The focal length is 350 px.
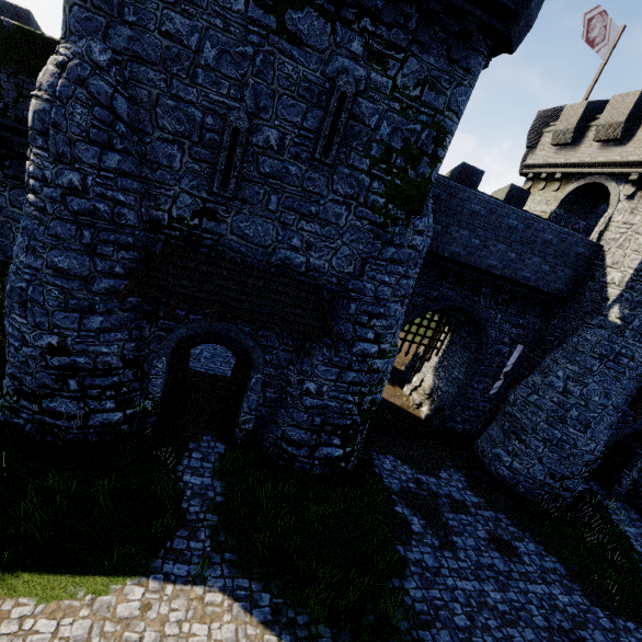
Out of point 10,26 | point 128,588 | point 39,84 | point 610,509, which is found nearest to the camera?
point 128,588

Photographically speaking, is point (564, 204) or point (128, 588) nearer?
point (128, 588)

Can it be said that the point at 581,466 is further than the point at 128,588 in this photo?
Yes

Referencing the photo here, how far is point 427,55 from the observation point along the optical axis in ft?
30.3

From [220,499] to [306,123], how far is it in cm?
1080

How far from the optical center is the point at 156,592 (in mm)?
7291

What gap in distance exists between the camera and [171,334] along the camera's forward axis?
10711 millimetres

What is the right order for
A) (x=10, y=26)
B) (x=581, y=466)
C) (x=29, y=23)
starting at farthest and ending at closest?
1. (x=581, y=466)
2. (x=29, y=23)
3. (x=10, y=26)

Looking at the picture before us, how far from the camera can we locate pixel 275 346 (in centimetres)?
1159

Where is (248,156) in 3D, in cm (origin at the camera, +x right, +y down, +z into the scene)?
(-193, -432, 934)

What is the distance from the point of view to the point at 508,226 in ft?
47.6

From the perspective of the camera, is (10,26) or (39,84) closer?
(39,84)

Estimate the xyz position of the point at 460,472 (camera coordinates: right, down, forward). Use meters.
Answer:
(6.27, 6.87, 15.72)

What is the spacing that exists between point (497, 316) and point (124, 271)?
50.8ft

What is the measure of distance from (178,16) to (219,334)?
8388mm

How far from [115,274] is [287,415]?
6.94 m

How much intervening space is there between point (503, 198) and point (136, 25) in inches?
677

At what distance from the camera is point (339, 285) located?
11173 millimetres

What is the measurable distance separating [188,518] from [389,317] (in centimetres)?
833

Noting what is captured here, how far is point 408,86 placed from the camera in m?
9.42

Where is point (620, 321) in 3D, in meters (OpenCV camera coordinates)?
(11.87, 0.05, 14.17)

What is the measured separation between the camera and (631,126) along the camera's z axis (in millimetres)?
15450

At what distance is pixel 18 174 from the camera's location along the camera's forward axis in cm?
1110
